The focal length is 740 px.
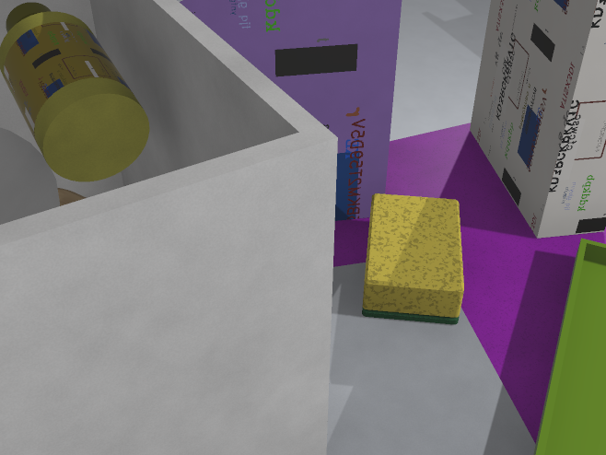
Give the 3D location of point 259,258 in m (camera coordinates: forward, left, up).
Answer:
(0.297, 0.017, -0.012)

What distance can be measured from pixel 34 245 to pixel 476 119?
1.711 ft

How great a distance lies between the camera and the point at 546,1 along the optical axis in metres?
0.528

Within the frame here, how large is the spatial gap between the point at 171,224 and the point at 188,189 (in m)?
0.015

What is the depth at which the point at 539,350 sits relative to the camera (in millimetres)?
493

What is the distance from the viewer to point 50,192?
380mm

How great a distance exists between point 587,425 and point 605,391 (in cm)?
3.1

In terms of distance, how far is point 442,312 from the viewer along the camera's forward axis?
19.74 inches

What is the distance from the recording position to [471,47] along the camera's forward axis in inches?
88.25

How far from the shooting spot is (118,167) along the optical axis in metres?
0.418

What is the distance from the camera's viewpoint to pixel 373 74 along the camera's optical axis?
52.1 cm

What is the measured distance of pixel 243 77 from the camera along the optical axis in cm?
32.0

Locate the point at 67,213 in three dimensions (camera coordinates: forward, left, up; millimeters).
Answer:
(246, 78, 5)

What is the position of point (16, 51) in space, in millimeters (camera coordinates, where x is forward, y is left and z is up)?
(412, 159, 97)

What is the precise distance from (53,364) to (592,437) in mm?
315

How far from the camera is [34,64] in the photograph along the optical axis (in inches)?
15.71

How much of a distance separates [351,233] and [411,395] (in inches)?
6.41
